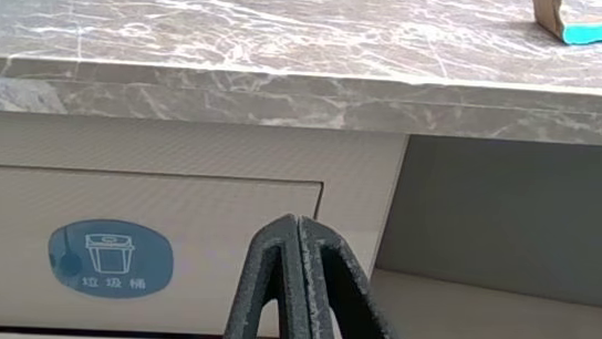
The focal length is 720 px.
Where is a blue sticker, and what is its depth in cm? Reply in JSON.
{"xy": [109, 257], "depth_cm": 59.6}
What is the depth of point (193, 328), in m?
0.678
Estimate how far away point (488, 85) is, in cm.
43.1
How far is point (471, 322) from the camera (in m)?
0.871
